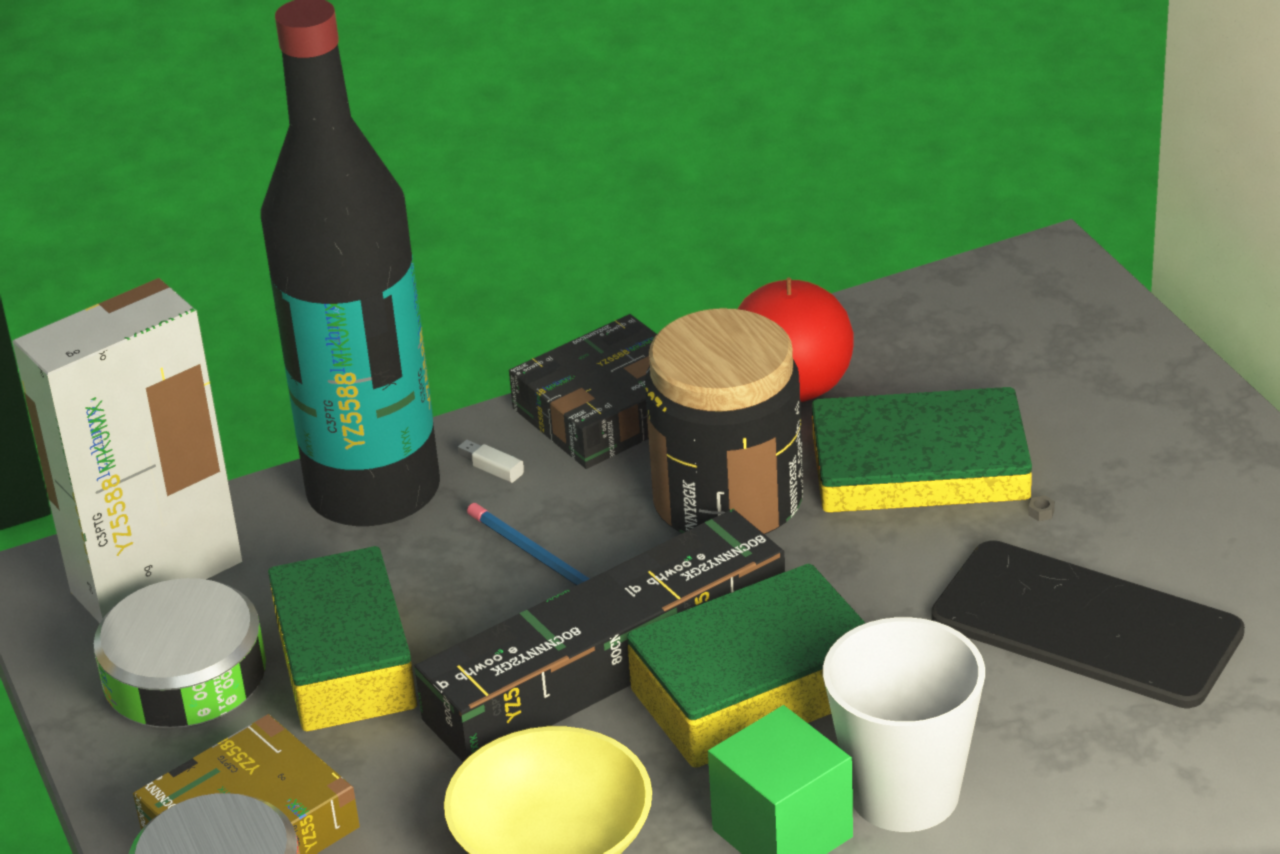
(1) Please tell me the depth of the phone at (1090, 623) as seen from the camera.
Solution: Around 1.49 m
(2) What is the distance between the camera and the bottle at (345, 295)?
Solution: Around 1.51 m
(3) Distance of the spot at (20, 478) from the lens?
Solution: Around 2.92 m
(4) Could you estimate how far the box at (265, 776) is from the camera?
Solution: Around 1.40 m
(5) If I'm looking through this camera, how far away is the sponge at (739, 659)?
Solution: Around 1.44 m
